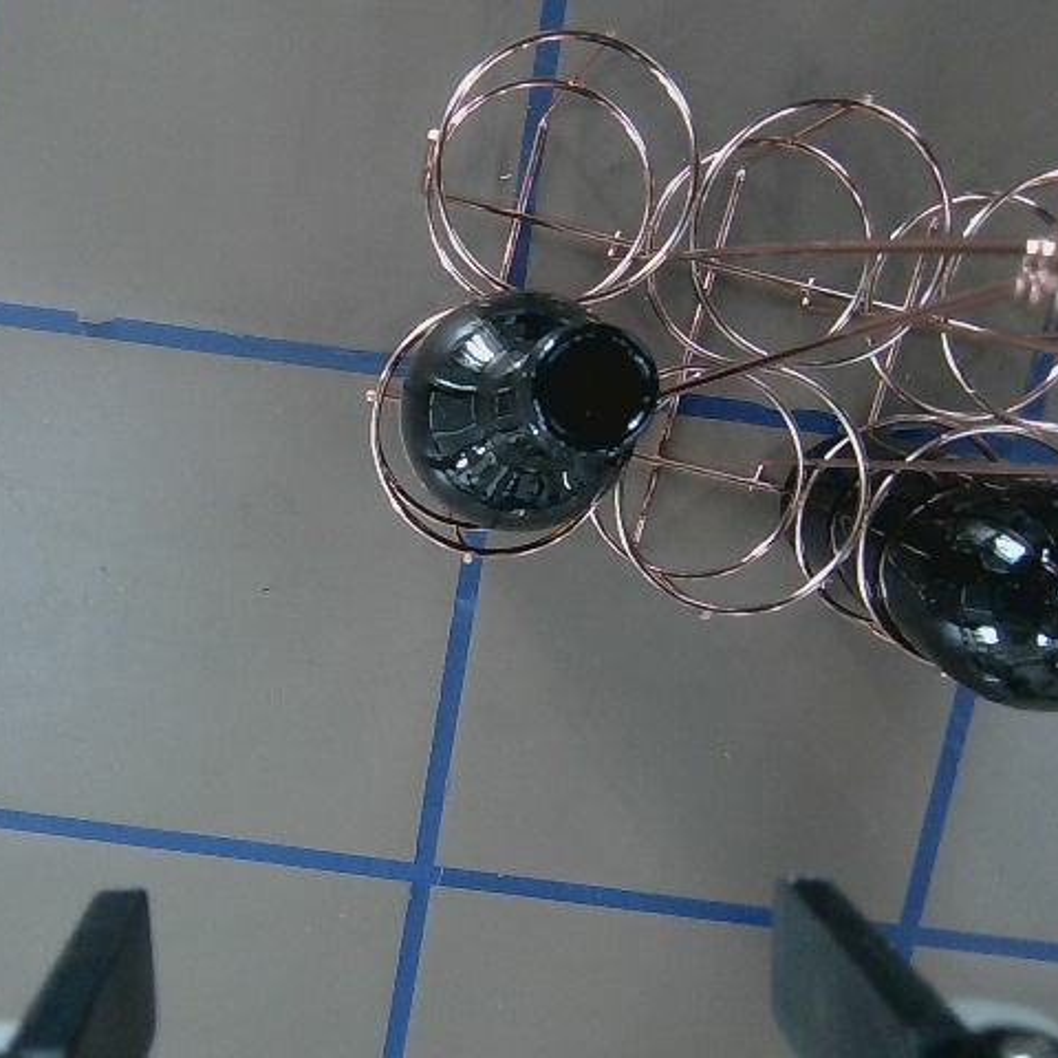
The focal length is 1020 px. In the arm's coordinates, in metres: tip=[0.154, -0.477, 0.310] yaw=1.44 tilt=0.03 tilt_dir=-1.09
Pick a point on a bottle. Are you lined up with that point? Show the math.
Bottle: pixel (530, 402)
Spot straight below the gripper: (422, 582)
Offset right in the image ≈ 0.019 m
Offset up in the image ≈ 0.079 m
Image right, in the arm's axes = (cos(yaw), sin(yaw)) = (cos(1.44), sin(1.44)) = (0.130, 0.991)
Image up, in the arm's axes = (-sin(yaw), cos(yaw)) = (-0.991, 0.130)
Move = offset right × image right + offset up × image up = 0.019 × (0.130, 0.991) + 0.079 × (-0.991, 0.130) = (-0.076, 0.029) m
Goal = tip + move = (0.154, -0.477) + (-0.076, 0.029) = (0.078, -0.448) m
Distance to move = √((-0.076)² + 0.029²) = 0.081 m
Lined up (within 0.02 m)? 0.081 ≥ 0.02, so no
